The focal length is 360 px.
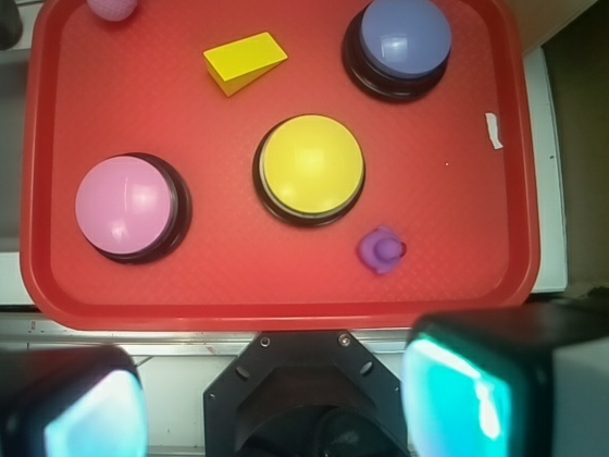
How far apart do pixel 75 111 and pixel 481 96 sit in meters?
0.337

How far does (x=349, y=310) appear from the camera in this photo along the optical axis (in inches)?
10.91

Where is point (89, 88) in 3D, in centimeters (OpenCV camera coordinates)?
(-17.4, -11.5, 27.5)

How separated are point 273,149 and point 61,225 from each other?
178 mm

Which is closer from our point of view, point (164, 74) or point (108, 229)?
point (108, 229)

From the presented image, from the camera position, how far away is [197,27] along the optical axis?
288 mm

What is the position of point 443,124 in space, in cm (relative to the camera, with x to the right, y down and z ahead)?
(11.5, -8.6, 30.3)

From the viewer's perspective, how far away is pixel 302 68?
0.294 metres

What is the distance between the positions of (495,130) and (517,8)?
0.358 feet

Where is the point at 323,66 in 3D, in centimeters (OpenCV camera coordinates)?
(1.6, -13.3, 29.6)

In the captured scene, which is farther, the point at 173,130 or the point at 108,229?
the point at 173,130

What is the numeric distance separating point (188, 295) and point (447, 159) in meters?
0.235

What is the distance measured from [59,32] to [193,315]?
261 millimetres

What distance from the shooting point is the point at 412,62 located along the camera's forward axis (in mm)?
274

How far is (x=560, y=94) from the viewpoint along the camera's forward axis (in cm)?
30.9

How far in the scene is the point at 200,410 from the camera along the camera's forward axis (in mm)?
267

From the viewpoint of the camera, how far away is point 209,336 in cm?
27.1

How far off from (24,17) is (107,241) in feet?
0.773

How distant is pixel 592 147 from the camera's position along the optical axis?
11.21 inches

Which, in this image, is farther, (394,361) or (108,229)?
(394,361)

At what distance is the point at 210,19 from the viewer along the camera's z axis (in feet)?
0.949
